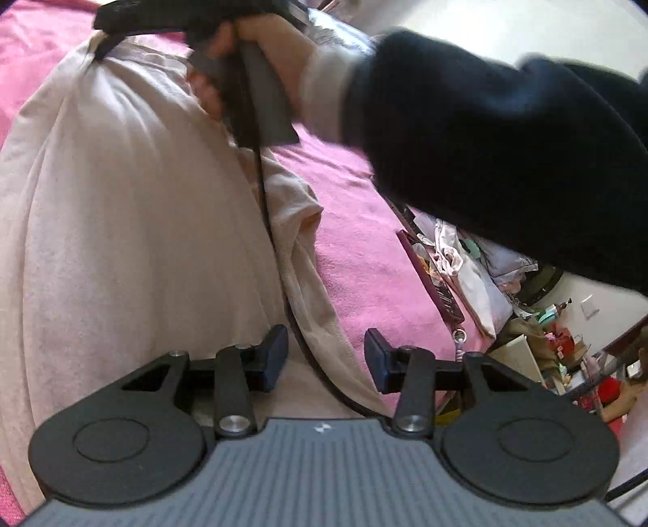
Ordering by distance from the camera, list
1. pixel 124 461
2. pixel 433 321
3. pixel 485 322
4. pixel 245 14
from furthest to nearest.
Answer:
pixel 485 322, pixel 433 321, pixel 245 14, pixel 124 461

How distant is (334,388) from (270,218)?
113 mm

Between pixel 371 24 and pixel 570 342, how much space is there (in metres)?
2.574

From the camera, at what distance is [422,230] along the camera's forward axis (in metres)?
0.622

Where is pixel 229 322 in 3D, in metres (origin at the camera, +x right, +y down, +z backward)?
(-0.046, 0.027, -0.137)

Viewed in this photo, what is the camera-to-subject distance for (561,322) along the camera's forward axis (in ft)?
3.676

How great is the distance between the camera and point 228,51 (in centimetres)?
15.6

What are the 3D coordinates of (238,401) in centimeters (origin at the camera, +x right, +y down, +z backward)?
(-2.3, 3.5, -7.0)

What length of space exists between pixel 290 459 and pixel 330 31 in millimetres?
1269

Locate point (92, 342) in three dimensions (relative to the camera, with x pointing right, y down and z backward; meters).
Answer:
(-0.085, 0.028, -0.082)

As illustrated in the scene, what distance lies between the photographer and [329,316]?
0.615ft

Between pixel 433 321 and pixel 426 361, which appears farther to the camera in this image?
pixel 433 321

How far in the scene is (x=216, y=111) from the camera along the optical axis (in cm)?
18.7

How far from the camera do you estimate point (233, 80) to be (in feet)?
0.536

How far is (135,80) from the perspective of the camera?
15.7 cm

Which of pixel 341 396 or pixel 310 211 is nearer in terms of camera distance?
pixel 341 396

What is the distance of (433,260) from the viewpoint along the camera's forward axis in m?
0.502

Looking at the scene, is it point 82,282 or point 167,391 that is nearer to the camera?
point 167,391

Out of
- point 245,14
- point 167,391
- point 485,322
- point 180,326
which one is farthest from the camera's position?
point 485,322

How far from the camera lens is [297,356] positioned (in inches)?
6.19

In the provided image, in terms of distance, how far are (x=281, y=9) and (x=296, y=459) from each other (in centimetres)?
23.1

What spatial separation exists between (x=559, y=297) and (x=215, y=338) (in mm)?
1564

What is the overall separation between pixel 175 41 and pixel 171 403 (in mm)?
448
